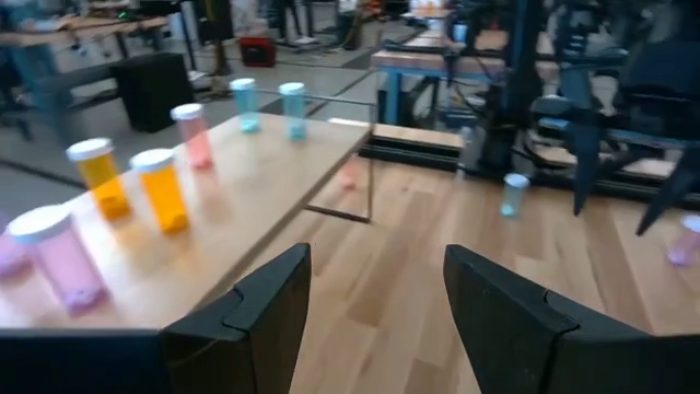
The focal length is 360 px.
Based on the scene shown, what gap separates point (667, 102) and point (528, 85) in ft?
0.936

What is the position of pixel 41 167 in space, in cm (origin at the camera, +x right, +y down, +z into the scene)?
(-221.4, -22.8, 249.1)

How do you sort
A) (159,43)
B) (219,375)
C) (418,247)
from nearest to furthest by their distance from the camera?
(219,375), (418,247), (159,43)

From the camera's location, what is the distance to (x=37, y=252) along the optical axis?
0.616 ft

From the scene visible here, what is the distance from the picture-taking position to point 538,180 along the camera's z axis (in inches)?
23.70

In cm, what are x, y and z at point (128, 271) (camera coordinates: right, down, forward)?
(-15.3, 4.9, 23.9)

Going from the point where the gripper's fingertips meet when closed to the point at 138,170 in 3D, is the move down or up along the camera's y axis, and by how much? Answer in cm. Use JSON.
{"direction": "up", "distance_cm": 4.0}

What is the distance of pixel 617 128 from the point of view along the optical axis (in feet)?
1.051

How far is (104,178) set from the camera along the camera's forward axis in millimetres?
278

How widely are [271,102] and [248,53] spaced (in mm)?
1802

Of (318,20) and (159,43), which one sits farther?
(318,20)

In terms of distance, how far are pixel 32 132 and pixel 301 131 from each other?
381.5 centimetres

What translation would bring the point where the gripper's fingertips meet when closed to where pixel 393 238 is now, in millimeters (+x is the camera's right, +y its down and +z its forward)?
(47, 34, 389)

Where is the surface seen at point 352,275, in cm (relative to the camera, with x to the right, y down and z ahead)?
(0.1, 9.3, 43.8)

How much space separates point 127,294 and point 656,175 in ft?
2.482

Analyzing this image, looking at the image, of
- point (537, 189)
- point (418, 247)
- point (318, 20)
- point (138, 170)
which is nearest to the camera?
point (138, 170)

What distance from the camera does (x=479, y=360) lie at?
0.279 ft

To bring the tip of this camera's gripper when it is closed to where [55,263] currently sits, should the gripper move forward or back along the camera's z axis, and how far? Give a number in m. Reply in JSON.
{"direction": "forward", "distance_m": 0.084}

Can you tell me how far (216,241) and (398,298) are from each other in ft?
0.737

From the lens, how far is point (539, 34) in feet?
1.664

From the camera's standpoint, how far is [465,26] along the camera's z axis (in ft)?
4.349

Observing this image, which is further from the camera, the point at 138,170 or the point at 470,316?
the point at 138,170

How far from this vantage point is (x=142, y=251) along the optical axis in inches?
10.15

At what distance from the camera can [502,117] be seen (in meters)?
0.573

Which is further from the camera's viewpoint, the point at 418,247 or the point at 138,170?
the point at 418,247

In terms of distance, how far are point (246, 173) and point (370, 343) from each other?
8.33 inches

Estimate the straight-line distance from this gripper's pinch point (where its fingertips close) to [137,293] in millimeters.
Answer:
190
